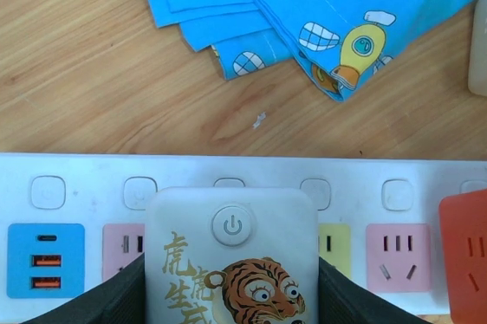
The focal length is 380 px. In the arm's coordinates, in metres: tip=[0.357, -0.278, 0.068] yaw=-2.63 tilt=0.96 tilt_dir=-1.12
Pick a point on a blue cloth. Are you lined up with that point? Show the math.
Blue cloth: at (212, 29)
Going straight down, the gripper lands at: (234, 258)
Error right in the picture ≈ -0.011 m
Error up in the picture ≈ 0.122 m
Picture right, in the arm's axes = (cos(yaw), sin(yaw)) = (cos(-2.63), sin(-2.63)) = (-0.872, -0.490)
Picture up, in the arm's axes = (-sin(yaw), cos(yaw)) = (0.490, -0.872)
Move = error right × picture right + error up × picture up = -0.011 × (-0.872, -0.490) + 0.122 × (0.490, -0.872) = (0.069, -0.101) m
Goal = tip + move = (0.357, -0.278) + (0.069, -0.101) = (0.426, -0.379) m
Distance to move = √(0.069² + (-0.101)²) = 0.122 m
Lined up (within 0.02 m)? 0.122 ≥ 0.02, so no
